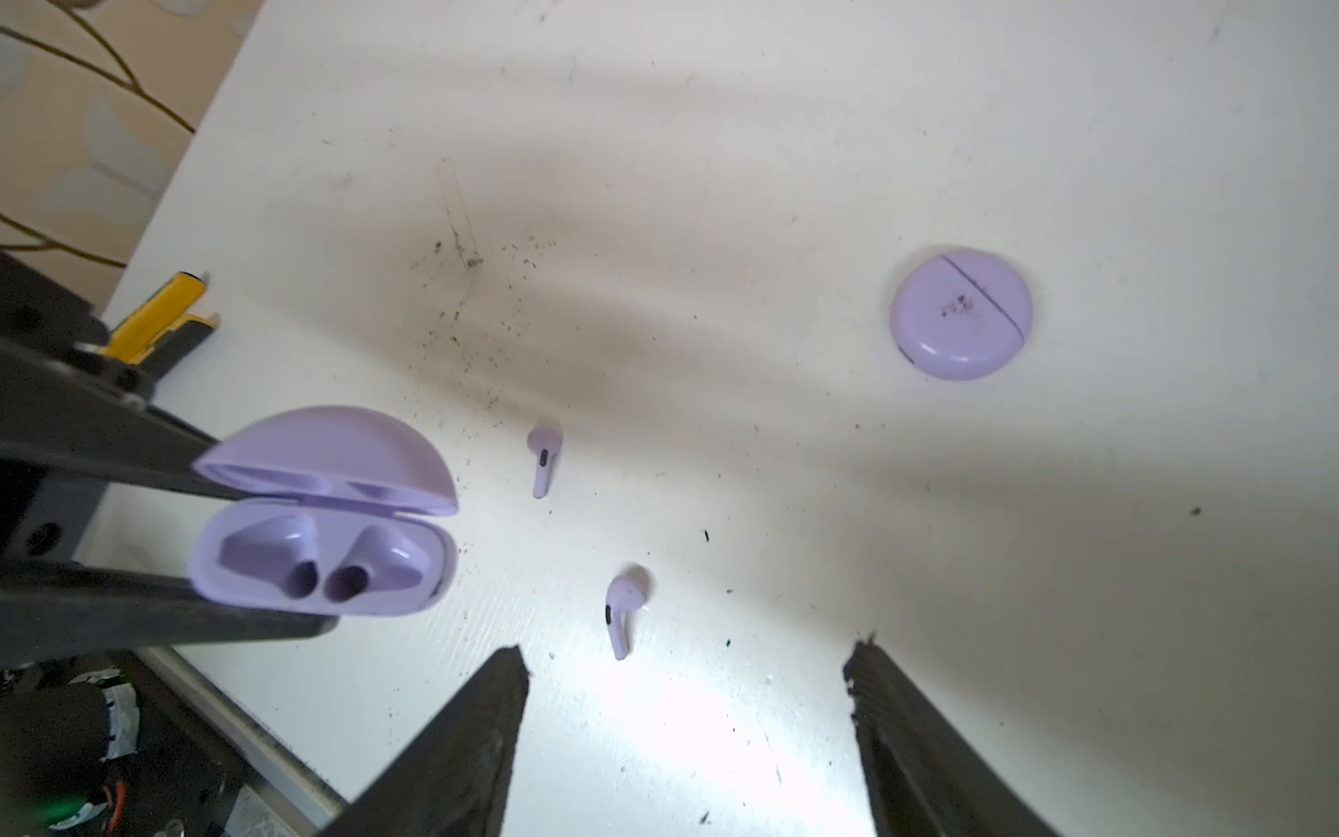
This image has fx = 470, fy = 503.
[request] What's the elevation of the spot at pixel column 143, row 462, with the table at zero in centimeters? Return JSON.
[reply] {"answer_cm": 15}
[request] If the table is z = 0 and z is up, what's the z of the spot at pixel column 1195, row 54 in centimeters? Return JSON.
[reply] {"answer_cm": 0}
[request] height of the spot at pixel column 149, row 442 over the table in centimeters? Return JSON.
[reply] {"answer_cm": 15}
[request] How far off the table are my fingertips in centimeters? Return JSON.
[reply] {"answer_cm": 11}
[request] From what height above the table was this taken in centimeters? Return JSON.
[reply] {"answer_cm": 21}
